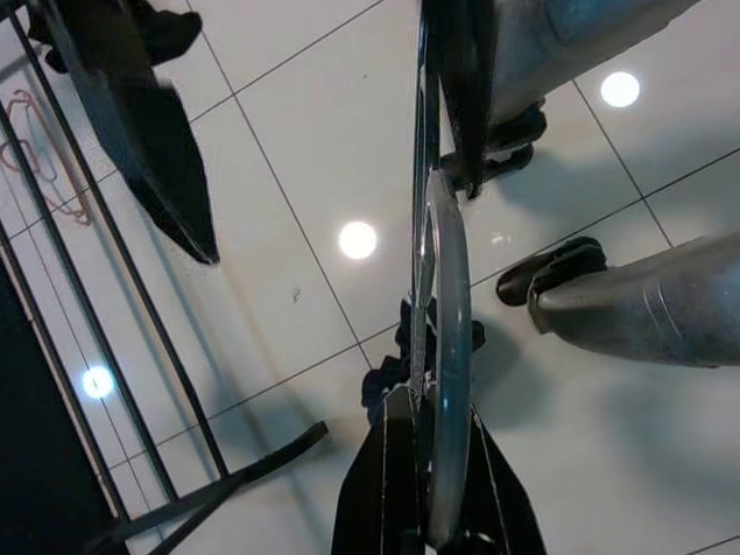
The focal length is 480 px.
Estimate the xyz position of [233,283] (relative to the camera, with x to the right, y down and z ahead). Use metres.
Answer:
(-0.265, 0.013, 0.922)

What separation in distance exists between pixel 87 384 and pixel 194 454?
0.265 metres

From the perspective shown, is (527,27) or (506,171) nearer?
(527,27)

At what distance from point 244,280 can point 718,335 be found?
781 millimetres

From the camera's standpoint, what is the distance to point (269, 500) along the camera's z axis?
0.900 meters

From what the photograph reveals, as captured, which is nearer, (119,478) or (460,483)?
(460,483)

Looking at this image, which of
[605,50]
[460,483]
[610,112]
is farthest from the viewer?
[610,112]

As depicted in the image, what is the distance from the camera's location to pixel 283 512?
2.931 ft

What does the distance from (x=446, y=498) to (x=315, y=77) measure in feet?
3.061

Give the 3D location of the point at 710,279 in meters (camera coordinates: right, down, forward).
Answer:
(0.208, 0.001, 0.286)

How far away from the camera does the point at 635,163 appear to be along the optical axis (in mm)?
759

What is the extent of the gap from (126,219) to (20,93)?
14.13 inches

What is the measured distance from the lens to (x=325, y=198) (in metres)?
0.893

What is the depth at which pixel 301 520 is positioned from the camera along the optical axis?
0.887 m

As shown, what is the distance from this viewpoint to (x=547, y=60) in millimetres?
308

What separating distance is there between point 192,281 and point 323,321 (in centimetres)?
27.5

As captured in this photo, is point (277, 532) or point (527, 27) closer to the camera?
point (527, 27)

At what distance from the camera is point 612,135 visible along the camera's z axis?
767mm

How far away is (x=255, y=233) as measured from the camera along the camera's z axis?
3.009 ft

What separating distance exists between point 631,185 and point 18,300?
1.191 m

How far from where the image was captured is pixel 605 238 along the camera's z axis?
76.2 centimetres

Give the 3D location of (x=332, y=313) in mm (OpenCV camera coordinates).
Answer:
(-69, 67, 891)

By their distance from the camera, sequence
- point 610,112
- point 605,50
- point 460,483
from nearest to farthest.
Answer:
point 460,483
point 605,50
point 610,112
